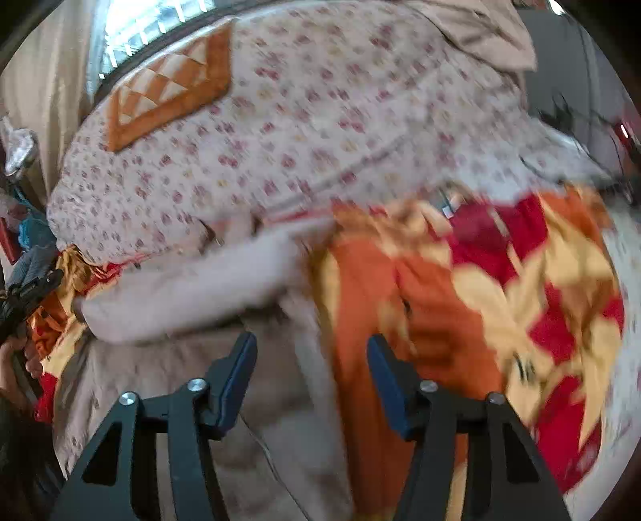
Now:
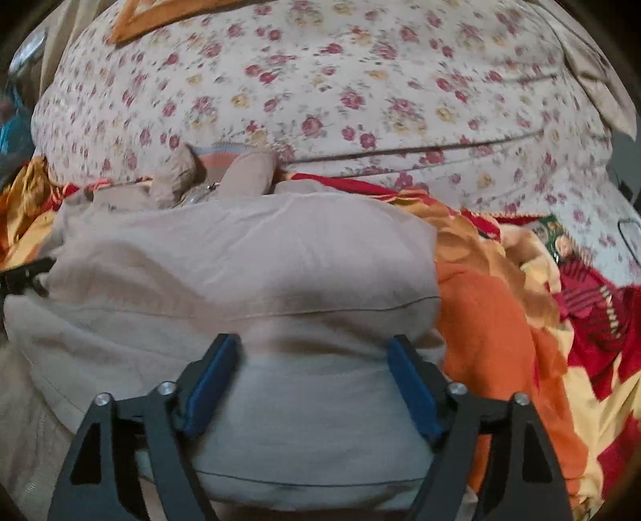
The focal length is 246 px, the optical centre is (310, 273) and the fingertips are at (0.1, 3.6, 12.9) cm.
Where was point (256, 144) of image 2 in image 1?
[240, 209]
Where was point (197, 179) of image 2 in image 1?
[209, 239]
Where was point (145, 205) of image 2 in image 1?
[183, 261]
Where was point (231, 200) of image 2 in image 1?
[232, 243]
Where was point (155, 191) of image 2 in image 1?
[187, 252]
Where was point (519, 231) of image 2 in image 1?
[402, 203]
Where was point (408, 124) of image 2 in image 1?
[325, 165]
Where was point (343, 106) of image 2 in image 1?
[284, 168]
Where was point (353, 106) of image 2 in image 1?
[289, 165]
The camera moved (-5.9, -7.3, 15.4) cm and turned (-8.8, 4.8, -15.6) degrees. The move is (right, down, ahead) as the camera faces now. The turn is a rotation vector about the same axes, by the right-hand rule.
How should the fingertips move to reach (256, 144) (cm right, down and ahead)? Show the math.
Same point in image 1: (240, 209)
Lens distortion: too large to triangulate
Depth ≈ 26.1 cm
Right of the camera ≈ -6.4 cm
Down from the camera ≈ -15.6 cm
Offset = (right, down, depth) - fingertips = (-6.4, -15.6, 26.1) - (0.1, 3.6, 12.9) = (-6.5, -19.2, 13.2) cm
Between the fingers? no
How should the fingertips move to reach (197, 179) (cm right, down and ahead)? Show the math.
Same point in image 1: (209, 239)
Lens distortion: too large to triangulate
Depth ≈ 24.8 cm
Right of the camera ≈ -13.0 cm
Down from the camera ≈ -10.9 cm
Offset = (right, down, depth) - fingertips = (-13.0, -10.9, 24.8) - (0.1, 3.6, 12.9) = (-13.1, -14.5, 11.9) cm
Between the fingers? no
